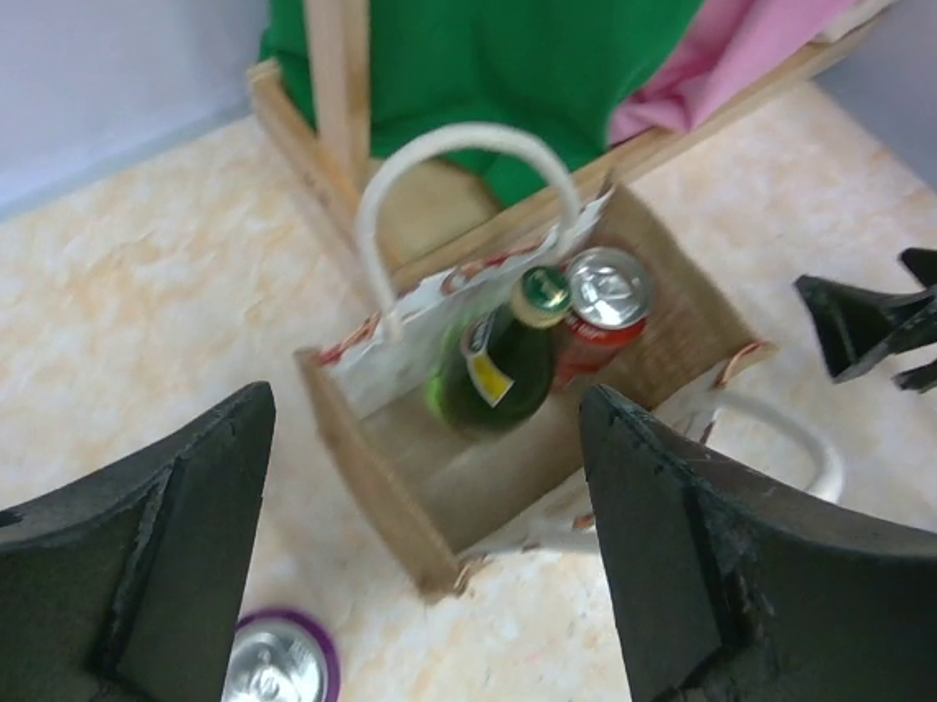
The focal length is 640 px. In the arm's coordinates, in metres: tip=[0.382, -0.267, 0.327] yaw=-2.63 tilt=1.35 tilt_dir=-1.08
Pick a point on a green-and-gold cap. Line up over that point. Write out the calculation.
Green-and-gold cap: pixel (540, 300)
Where the gripper would land: (404, 541)
Gap right in the image ≈ 0.059 m
Gap up in the image ≈ 0.093 m
Image right, in the arm's axes = (cos(yaw), sin(yaw)) = (cos(-2.63), sin(-2.63)) = (-0.872, -0.490)
Image up, in the arm's axes = (-sin(yaw), cos(yaw)) = (0.490, -0.872)
Move = gap right × image right + gap up × image up = 0.059 × (-0.872, -0.490) + 0.093 × (0.490, -0.872) = (-0.006, -0.110) m
New position = tip + move = (0.382, -0.267) + (-0.006, -0.110) = (0.376, -0.377) m
Length of the move = √((-0.006)² + (-0.110)²) = 0.110 m
Already lined up (within 0.02 m)? 0.110 ≥ 0.02, so no
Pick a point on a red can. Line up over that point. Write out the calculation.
Red can: pixel (609, 284)
Where the gripper would land: (404, 541)
Gap right in the image ≈ 0.121 m
Gap up in the image ≈ 0.146 m
Image right, in the arm's axes = (cos(yaw), sin(yaw)) = (cos(-2.63), sin(-2.63)) = (-0.872, -0.490)
Image up, in the arm's axes = (-sin(yaw), cos(yaw)) = (0.490, -0.872)
Move = gap right × image right + gap up × image up = 0.121 × (-0.872, -0.490) + 0.146 × (0.490, -0.872) = (-0.034, -0.187) m
New position = tip + move = (0.382, -0.267) + (-0.034, -0.187) = (0.348, -0.454) m
Length of the move = √((-0.034)² + (-0.187)²) = 0.190 m
Already lined up (within 0.02 m)? 0.190 ≥ 0.02, so no
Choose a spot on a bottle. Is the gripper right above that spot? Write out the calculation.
Bottle: pixel (489, 382)
Where the gripper would land: (404, 541)
Gap right in the image ≈ 0.046 m
Gap up in the image ≈ 0.083 m
Image right, in the arm's axes = (cos(yaw), sin(yaw)) = (cos(-2.63), sin(-2.63)) = (-0.872, -0.490)
Image up, in the arm's axes = (-sin(yaw), cos(yaw)) = (0.490, -0.872)
Move = gap right × image right + gap up × image up = 0.046 × (-0.872, -0.490) + 0.083 × (0.490, -0.872) = (0.001, -0.095) m
New position = tip + move = (0.382, -0.267) + (0.001, -0.095) = (0.383, -0.362) m
Length of the move = √(0.001² + (-0.095)²) = 0.095 m
Lined up (within 0.02 m)? 0.095 ≥ 0.02, so no
